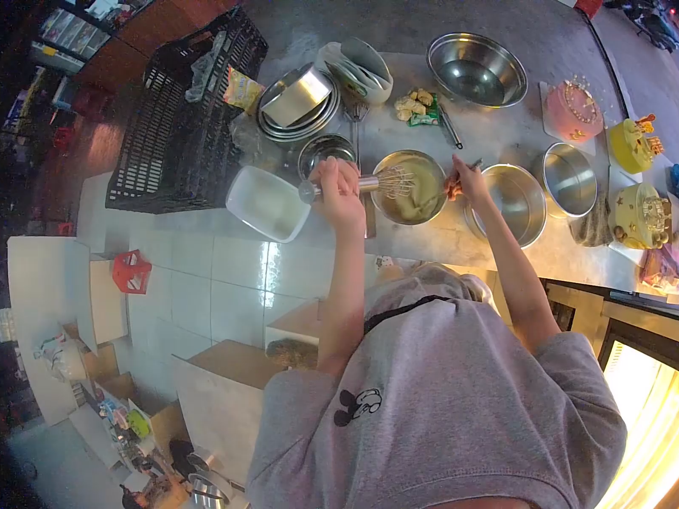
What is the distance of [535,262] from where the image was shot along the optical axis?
514 millimetres

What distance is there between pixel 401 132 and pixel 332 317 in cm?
47.8

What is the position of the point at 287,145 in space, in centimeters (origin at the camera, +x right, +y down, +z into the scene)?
(-13.8, -27.5, 61.7)

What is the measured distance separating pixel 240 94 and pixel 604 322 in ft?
4.310

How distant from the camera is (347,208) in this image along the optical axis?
0.288 m

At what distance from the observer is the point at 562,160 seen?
0.484 metres

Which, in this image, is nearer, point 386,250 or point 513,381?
point 513,381

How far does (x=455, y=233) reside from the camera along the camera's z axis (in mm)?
561

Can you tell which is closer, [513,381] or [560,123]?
[513,381]

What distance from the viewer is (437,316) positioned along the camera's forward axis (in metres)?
0.302

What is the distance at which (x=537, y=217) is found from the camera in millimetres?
474

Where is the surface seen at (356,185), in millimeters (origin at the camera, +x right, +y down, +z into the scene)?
(19, -82, 304)

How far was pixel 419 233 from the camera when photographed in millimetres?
583

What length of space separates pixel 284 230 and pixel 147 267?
5.538 feet

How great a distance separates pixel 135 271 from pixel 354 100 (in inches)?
83.50

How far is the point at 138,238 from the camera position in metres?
1.608

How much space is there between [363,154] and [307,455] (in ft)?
1.974

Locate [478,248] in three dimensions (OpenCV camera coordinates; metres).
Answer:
(0.321, -0.015, 0.544)

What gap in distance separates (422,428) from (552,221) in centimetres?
62.8

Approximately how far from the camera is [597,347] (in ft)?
1.733
